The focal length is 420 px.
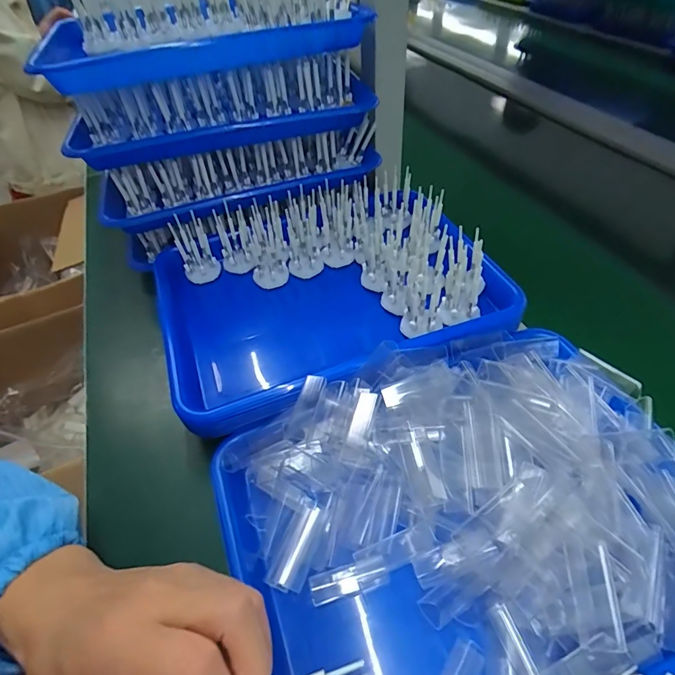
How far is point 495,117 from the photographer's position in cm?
179.8

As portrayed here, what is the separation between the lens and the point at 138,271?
1.640 feet

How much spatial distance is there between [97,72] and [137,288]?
8.94 inches

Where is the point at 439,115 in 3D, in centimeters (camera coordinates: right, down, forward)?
(42.6, -92.8, 176.2)

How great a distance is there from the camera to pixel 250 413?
348mm

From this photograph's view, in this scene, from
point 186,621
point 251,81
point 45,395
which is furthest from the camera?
point 45,395

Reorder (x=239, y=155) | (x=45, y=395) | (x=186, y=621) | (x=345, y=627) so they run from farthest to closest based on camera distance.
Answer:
1. (x=45, y=395)
2. (x=239, y=155)
3. (x=345, y=627)
4. (x=186, y=621)

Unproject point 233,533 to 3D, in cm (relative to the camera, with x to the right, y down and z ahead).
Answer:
(-7.8, 14.8, 31.8)

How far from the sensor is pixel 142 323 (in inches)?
21.20

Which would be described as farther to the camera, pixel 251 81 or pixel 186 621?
pixel 251 81

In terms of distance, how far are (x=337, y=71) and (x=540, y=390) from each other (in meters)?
0.392

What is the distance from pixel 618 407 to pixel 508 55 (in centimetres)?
154.2

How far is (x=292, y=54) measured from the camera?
431 mm

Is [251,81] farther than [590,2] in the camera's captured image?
No

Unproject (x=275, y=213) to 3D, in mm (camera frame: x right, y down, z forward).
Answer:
(-67, -136, 461)

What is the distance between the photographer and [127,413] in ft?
1.955

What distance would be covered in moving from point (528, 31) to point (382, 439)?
1594mm

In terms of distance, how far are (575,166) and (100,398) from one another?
4.201 feet

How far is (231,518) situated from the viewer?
322 millimetres

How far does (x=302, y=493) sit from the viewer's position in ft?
1.056

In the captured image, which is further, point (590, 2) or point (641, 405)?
point (590, 2)

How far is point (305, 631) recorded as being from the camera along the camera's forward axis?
27.3cm

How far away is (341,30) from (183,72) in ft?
0.538
